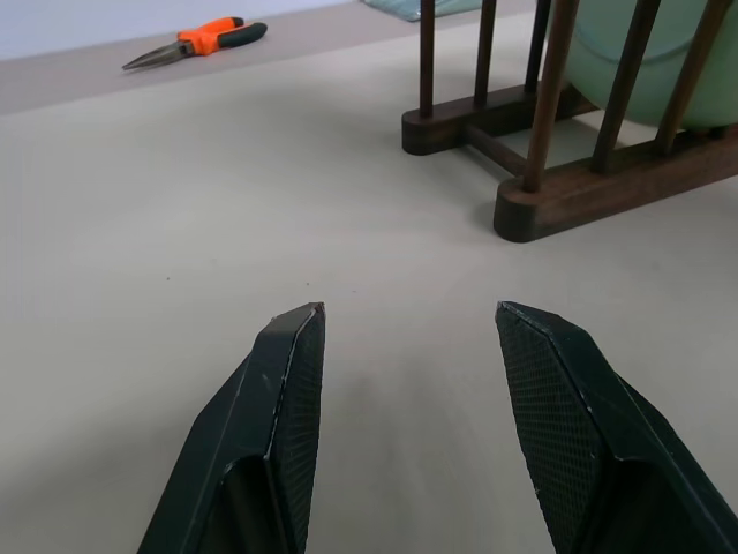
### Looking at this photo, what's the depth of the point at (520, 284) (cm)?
18.2 centimetres.

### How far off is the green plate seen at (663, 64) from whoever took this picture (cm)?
19.5 centimetres.

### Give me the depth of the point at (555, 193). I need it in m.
0.195 metres.

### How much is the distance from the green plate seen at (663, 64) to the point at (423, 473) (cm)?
19.8 centimetres.

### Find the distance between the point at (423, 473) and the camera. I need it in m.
0.119 metres.

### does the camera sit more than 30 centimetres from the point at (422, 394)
No.

